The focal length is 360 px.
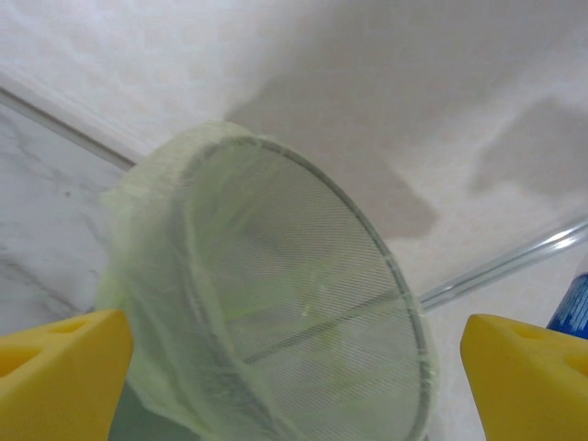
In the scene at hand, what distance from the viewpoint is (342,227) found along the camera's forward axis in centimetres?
39.4

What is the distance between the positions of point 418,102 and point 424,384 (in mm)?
393

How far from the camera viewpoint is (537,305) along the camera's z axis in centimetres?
74.9

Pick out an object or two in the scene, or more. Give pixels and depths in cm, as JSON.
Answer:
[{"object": "bin", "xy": [276, 302], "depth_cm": 45.4}]

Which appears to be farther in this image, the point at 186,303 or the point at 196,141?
the point at 196,141

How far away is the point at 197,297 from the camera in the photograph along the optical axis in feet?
0.576

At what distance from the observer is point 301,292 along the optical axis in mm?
433

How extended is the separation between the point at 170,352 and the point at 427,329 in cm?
25.7

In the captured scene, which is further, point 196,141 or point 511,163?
point 511,163

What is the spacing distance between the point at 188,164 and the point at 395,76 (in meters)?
0.377

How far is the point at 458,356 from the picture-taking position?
2.701 ft

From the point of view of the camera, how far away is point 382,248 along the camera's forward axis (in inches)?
15.01

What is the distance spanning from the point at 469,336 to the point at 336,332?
0.319 metres

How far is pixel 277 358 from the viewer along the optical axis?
0.440 m

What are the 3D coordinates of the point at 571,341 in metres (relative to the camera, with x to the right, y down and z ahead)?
(0.058, 0.025, 0.074)

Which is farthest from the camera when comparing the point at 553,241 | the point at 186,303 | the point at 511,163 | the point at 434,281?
the point at 434,281

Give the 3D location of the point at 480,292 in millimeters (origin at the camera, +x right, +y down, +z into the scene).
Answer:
(449, 176, 852)

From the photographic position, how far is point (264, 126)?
0.552m
